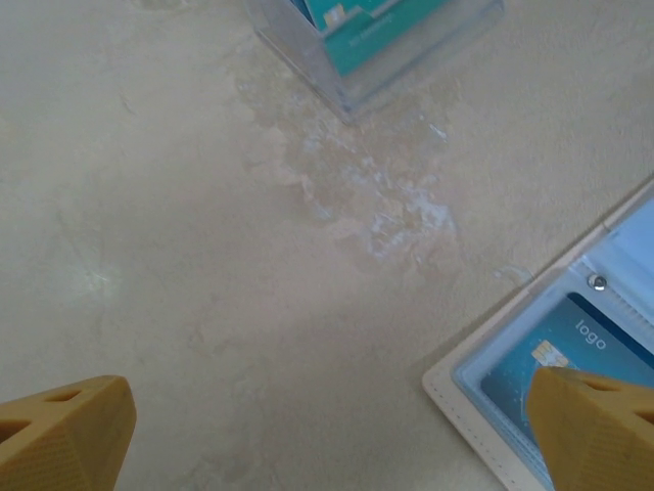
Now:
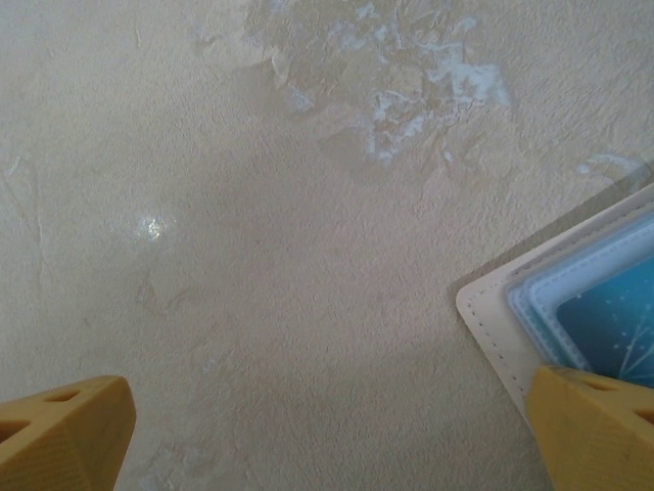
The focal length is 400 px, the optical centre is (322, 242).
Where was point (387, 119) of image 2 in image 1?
[380, 231]
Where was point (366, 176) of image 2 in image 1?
[365, 267]
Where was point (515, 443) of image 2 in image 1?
[459, 445]
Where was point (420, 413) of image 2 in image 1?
[399, 427]
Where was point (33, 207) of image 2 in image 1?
[98, 268]
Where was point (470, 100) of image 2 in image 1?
[432, 226]
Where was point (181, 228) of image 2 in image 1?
[228, 293]
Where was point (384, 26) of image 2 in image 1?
[379, 172]
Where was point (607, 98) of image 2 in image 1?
[509, 233]
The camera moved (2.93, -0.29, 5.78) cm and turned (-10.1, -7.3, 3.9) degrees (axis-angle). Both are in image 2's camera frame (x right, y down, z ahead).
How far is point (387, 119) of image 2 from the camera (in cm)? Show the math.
Match in image 1: (380, 231)
Lens distortion: small
Corrected for the turn = (380, 231) rotated by (10.1, 7.3, -3.9) degrees = (432, 152)
Shift in x = 432 − 387 = 45 px
Pixels from centre = 432 − 322 = 110 px
Depth = (focal length × move right − pixels from centre × move ahead) ÷ shift = (400 × 2.93 − 110 × 5.78) ÷ 45 = (1172 − 635.8) ÷ 45 = 536.2 ÷ 45 = 11.9 cm
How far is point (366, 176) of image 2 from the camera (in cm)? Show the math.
Match in image 1: (365, 267)
Lens distortion: small
Corrected for the turn = (365, 267) rotated by (10.1, 7.3, -3.9) degrees = (417, 191)
Shift in x = 417 − 366 = 51 px
Pixels from centre = 417 − 322 = 95 px
Depth = (focal length × move right − pixels from centre × move ahead) ÷ shift = (400 × 2.93 − 95 × 5.78) ÷ 51 = (1172 − 549.1) ÷ 51 = 622.9 ÷ 51 = 12.2 cm
